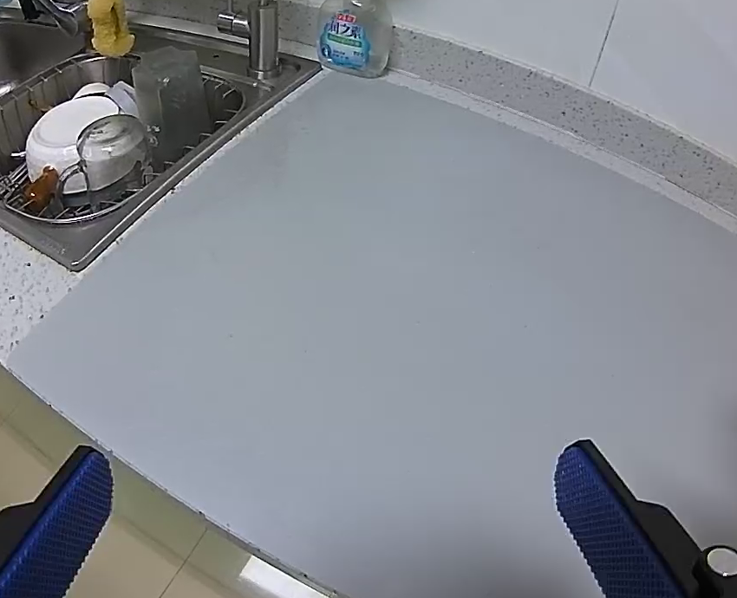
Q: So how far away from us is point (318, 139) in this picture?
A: 51.1 centimeters.
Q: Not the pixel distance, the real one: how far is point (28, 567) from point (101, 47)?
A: 66.5 centimeters.
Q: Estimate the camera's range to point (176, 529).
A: 100.3 centimeters.
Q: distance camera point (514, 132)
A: 56.6 centimeters.
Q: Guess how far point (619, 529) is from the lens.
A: 8.2 centimeters.
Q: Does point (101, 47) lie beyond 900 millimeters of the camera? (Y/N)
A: N.
